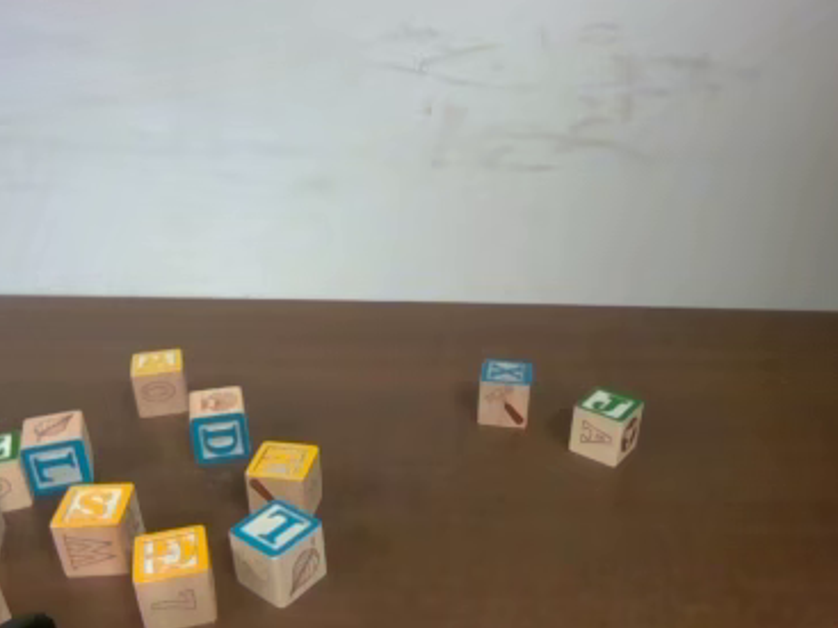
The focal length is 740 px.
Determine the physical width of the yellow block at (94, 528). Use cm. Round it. 4 cm
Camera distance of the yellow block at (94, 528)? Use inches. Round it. 13 in
